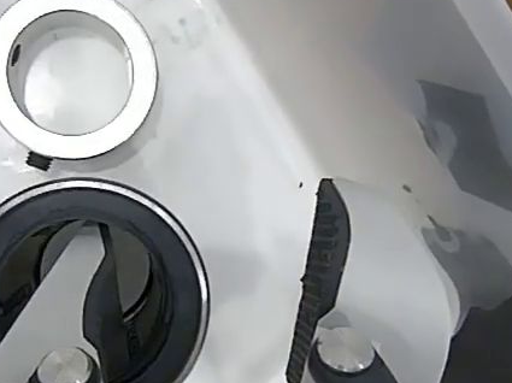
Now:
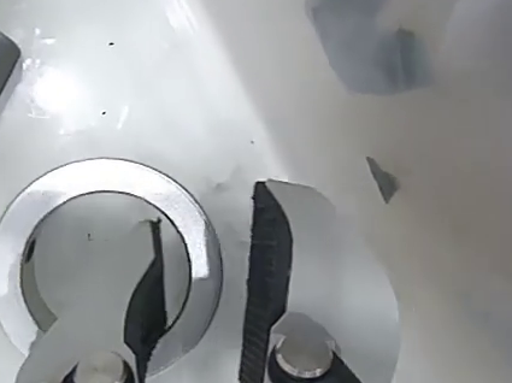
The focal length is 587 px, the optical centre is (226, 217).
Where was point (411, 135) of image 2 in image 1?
out of view
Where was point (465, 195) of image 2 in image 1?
out of view
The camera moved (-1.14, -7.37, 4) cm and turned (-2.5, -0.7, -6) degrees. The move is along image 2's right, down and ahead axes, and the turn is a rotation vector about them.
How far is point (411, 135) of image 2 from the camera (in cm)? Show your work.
Same point in image 1: out of view, so can't triangulate
Depth ~ 8.8 cm
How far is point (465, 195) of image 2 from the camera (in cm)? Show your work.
Same point in image 1: out of view, so can't triangulate
Depth ~ 8.2 cm
